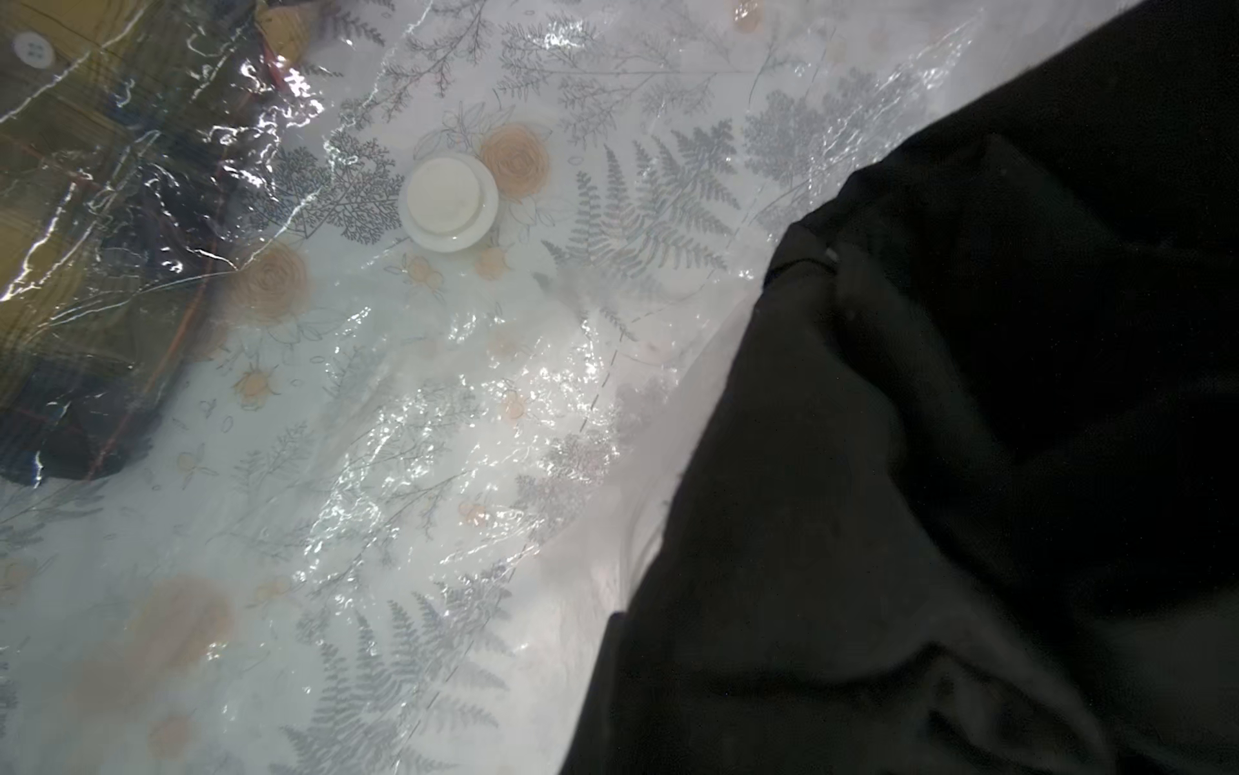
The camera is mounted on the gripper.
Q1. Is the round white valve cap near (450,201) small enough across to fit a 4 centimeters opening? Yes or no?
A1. no

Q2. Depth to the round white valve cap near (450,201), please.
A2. The depth is 0.247 meters.

